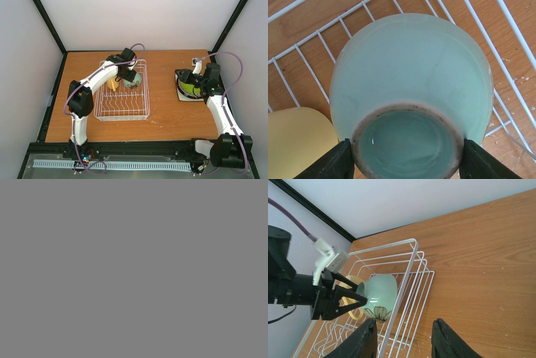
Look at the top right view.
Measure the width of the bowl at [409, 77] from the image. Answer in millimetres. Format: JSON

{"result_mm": 86}

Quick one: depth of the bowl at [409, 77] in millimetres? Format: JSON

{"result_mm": 94}

